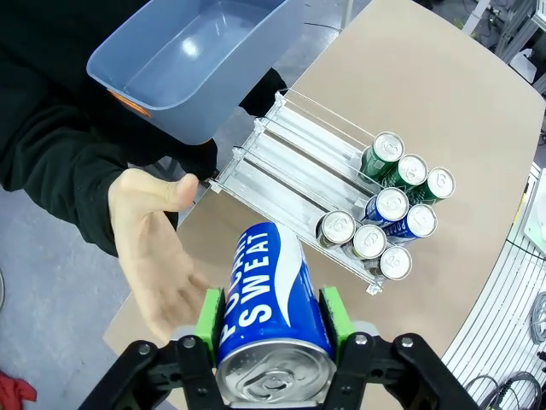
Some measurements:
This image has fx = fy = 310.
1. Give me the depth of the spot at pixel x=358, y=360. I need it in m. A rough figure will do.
0.09 m
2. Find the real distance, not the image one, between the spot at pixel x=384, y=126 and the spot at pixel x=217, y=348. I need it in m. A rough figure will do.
0.61 m
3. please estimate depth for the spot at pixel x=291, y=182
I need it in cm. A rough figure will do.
60 cm
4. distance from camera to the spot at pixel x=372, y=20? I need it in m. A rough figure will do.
0.68 m
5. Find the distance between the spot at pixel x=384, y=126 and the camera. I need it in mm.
616 mm
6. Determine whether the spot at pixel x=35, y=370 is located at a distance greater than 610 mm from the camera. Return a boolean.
true
